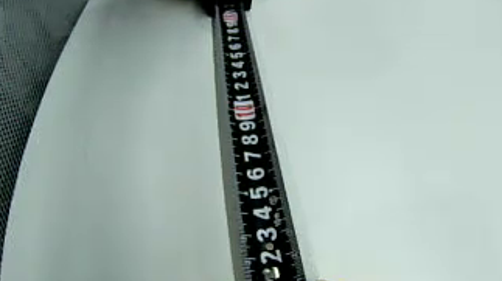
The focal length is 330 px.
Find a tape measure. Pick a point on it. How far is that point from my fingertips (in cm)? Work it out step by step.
Where the fingertips would meet: pixel (289, 272), depth ≈ 12.5 cm
Tape measure: pixel (274, 280), depth ≈ 11.7 cm
Ahead = object depth − fingertip depth = 11.7 − 12.5 = -0.8 cm
Right of the fingertips ≈ -0.6 cm
Down from the fingertips ≈ -0.1 cm
Distance = √(ahead² + right² + down²) = √((-0.8)² + (-0.6)² + (-0.1)²) = 1.0 cm
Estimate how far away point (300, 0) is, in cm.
25.1
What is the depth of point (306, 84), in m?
0.192
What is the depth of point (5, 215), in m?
0.161
